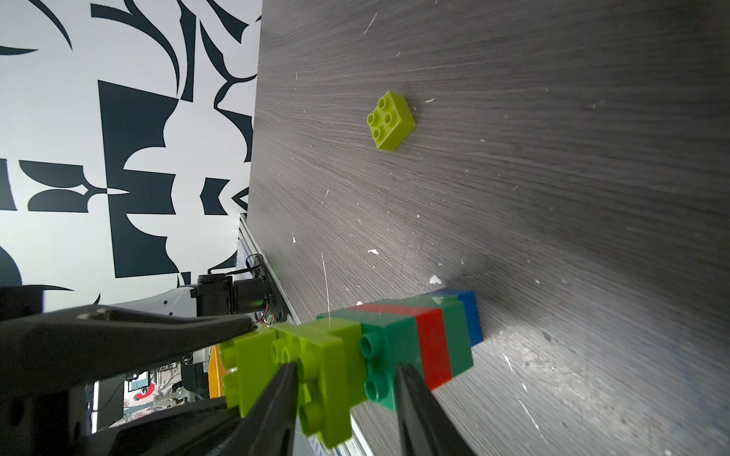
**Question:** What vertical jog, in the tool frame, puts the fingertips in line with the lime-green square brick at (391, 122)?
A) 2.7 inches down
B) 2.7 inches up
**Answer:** B

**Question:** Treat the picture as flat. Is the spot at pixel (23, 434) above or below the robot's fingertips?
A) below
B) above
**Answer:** A

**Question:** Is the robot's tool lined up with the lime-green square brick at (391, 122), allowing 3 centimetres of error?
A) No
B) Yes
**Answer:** A

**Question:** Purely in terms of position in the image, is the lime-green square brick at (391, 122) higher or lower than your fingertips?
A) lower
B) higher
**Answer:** B

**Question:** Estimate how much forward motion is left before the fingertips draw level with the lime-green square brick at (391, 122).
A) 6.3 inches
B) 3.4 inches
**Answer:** A

